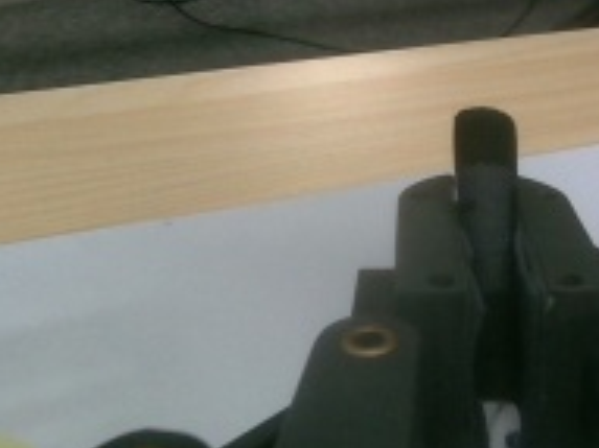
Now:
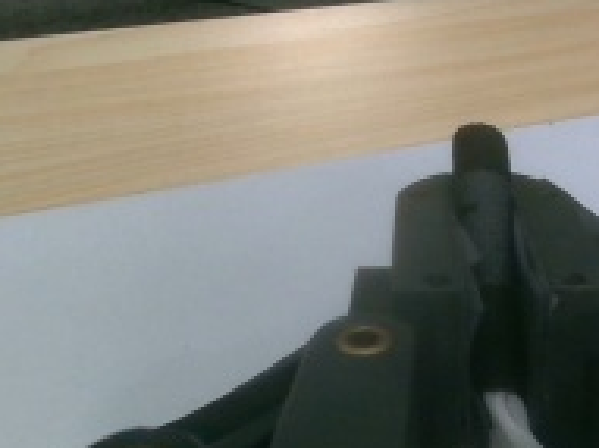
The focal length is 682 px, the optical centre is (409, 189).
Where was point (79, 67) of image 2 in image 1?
[220, 98]
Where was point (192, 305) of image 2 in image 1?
[345, 281]
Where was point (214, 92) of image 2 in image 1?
[329, 118]
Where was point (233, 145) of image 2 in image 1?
[349, 161]
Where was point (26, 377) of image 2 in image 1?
[232, 331]
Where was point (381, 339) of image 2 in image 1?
on the gripper
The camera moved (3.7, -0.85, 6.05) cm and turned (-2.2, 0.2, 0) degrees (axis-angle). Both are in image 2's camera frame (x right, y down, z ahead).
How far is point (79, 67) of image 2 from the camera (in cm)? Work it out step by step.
Match in image 1: (220, 98)
Lens distortion: small
Corrected for the turn = (220, 98) rotated by (2.2, -0.2, 0) degrees = (216, 71)
Disparity in x = 216 - 79 = 137 px
Pixels from centre = 216 - 409 = -193 px
Depth = (focal length * move right - pixels from centre * move ahead) / disparity = (682 * 3.7 - (-193) * 6.05) / 137 = (2523.4 - (-1167.65)) / 137 = 3691.05 / 137 = 26.9 cm
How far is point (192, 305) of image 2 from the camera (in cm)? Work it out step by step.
Match in image 1: (345, 281)
Lens distortion: small
Corrected for the turn = (345, 281) rotated by (2.2, -0.2, 0) degrees = (343, 254)
Disparity in x = 343 - 192 = 151 px
Pixels from centre = 343 - 409 = -66 px
Depth = (focal length * move right - pixels from centre * move ahead) / disparity = (682 * 3.7 - (-66) * 6.05) / 151 = (2523.4 - (-399.3)) / 151 = 2922.7 / 151 = 19.4 cm
